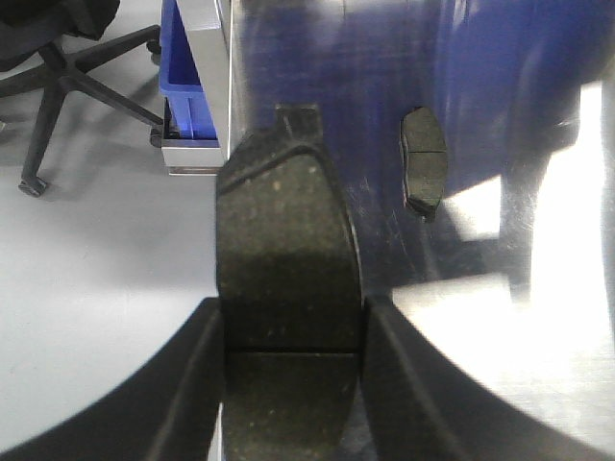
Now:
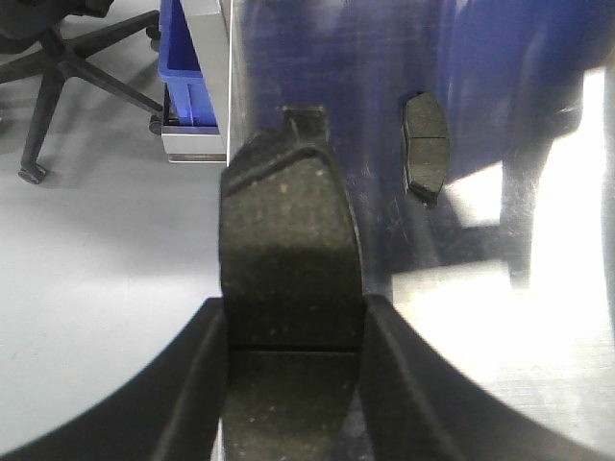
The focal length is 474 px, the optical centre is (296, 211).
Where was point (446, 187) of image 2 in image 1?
[444, 201]
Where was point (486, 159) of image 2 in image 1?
[484, 173]
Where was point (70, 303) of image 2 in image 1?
[69, 316]
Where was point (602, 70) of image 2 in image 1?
[599, 85]
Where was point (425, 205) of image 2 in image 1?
[423, 218]
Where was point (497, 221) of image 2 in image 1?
[496, 234]
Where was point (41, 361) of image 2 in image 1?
[40, 375]
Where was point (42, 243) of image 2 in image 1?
[42, 256]
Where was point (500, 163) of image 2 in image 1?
[498, 177]
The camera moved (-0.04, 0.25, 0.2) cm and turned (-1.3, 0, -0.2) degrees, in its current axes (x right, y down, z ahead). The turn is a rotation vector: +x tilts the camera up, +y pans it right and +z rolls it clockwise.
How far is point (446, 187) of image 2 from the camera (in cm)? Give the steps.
In image 1: (444, 201)
Lens distortion: small
Without the rotation = (444, 201) rotated by (1.3, 0, 0.2) degrees = (444, 191)
Shift in y = 191 - 187 = 4 px, too small to triangulate
Depth ≈ 39.8 cm
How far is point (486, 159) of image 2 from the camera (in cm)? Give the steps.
In image 1: (484, 173)
Lens distortion: small
Without the rotation = (484, 173) rotated by (1.3, 0, 0.2) degrees = (485, 163)
Shift in y = 163 - 159 = 4 px, too small to triangulate
Depth ≈ 40.9 cm
